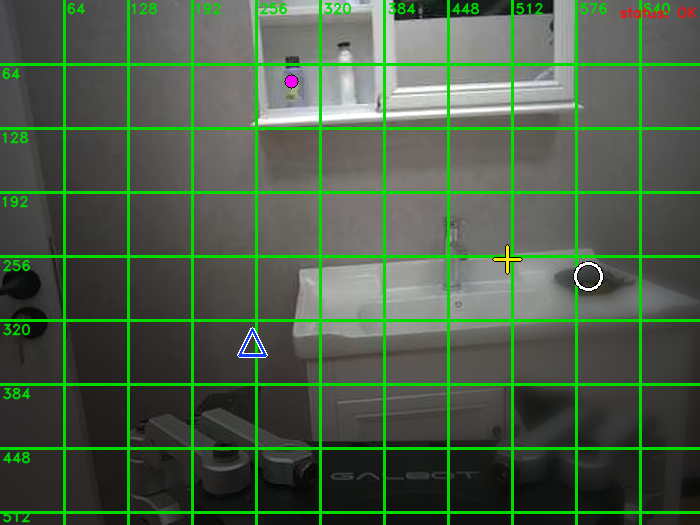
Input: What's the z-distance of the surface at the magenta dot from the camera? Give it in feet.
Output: The camera is 4.2 feet from the surface at the magenta dot.
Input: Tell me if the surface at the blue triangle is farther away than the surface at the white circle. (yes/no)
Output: Yes
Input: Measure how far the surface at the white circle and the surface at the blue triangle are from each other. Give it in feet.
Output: Around 2.9 feet, point to point.
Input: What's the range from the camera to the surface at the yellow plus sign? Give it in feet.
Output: Roughly 4.8 feet from the viewpoint.
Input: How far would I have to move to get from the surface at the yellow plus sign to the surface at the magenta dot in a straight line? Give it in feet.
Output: The distance is about 2.4 feet.
